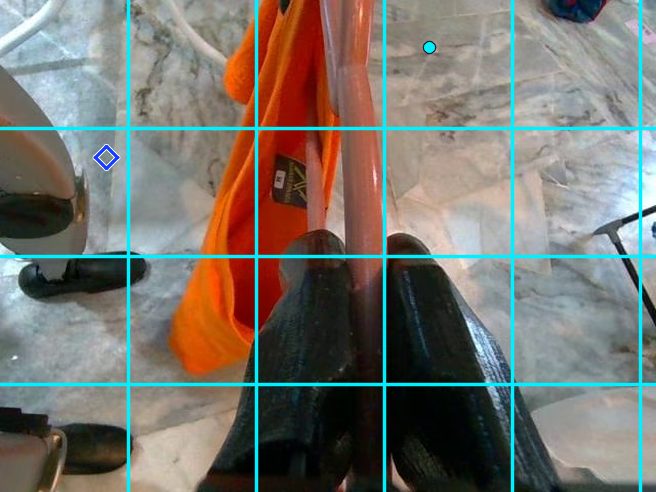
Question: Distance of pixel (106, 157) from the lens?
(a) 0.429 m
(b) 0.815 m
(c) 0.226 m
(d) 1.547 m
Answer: b

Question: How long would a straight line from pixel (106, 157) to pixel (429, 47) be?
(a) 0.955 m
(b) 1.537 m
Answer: a

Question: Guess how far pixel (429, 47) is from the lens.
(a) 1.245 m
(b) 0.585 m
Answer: a

